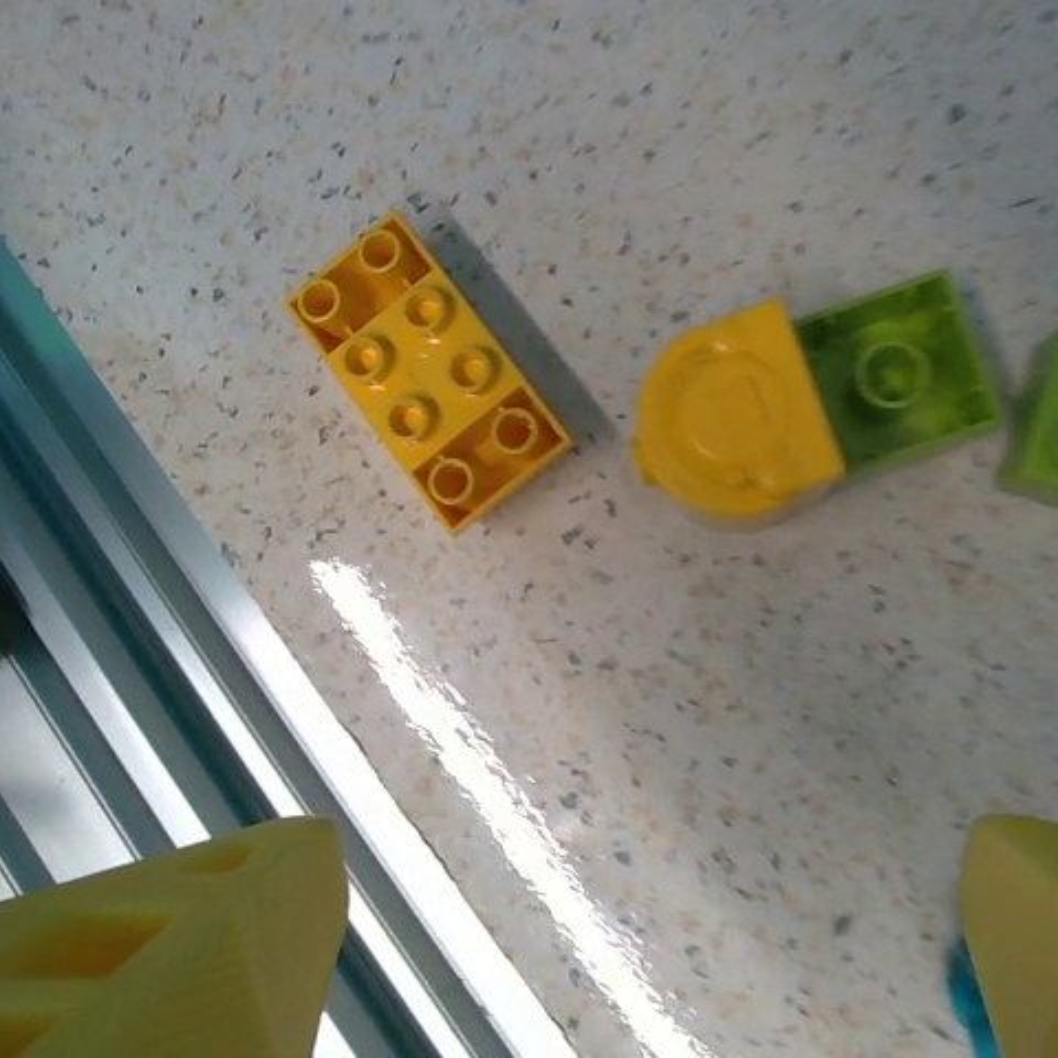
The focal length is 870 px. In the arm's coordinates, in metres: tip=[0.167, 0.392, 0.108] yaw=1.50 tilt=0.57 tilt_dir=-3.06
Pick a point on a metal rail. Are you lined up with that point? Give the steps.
Metal rail: pixel (173, 660)
Going straight down, the gripper lands at: (693, 744)
Gap right in the picture ~ -0.122 m
Gap up in the picture ~ 0.019 m
Picture right, in the arm's axes = (cos(yaw), sin(yaw)) = (cos(1.50), sin(1.50)) = (0.071, 0.997)
Picture up, in the arm's axes = (-sin(yaw), cos(yaw)) = (-0.997, 0.071)
Move = gap right * picture right + gap up * picture up = -0.122 * (0.071, 0.997) + 0.019 * (-0.997, 0.071) = (-0.028, -0.120) m
New position = tip + move = (0.167, 0.392) + (-0.028, -0.120) = (0.139, 0.272) m
Length of the move = sqrt((-0.028)**2 + (-0.120)**2) = 0.123 m
Lined up (within 0.02 m)? 0.123 >= 0.02, so no
